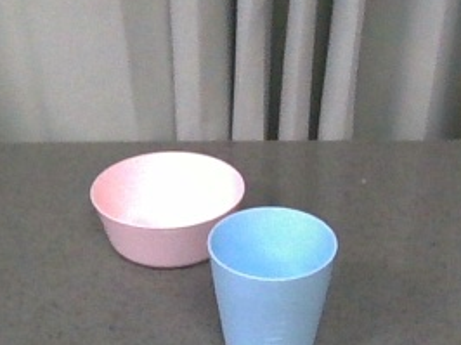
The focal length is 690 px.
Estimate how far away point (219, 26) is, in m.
0.668
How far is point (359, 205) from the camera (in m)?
0.620
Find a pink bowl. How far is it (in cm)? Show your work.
Position in the image: (160, 201)
Edge pixels: (96, 208), (234, 208)
Size in pixels = 234 - 96 = 138 px
Actual size ~ 11.1 cm
Depth = focal length * actual size / size in pixels = 690 * 11.1 / 138 = 55.5 cm
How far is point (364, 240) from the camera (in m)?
0.570
